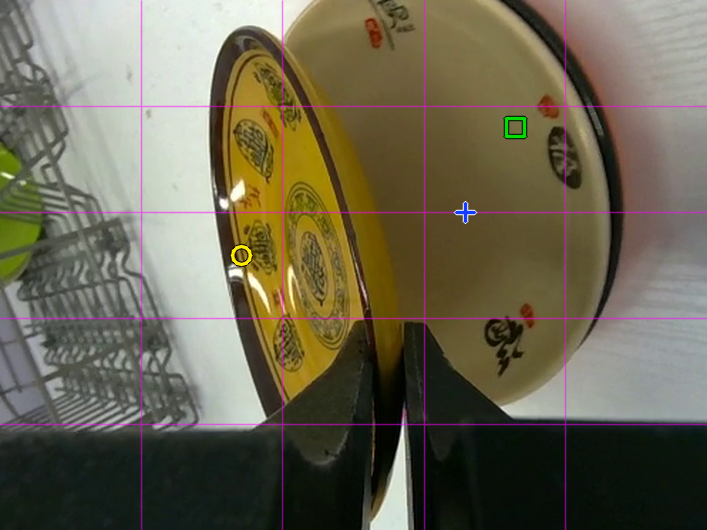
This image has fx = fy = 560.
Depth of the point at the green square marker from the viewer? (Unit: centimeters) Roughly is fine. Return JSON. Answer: {"estimate_cm": 16}
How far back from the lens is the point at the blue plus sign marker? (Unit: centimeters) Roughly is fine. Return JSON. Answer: {"estimate_cm": 19}
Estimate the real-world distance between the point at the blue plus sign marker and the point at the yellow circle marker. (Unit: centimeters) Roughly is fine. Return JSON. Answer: {"estimate_cm": 10}
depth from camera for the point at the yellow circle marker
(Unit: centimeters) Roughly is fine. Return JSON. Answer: {"estimate_cm": 24}
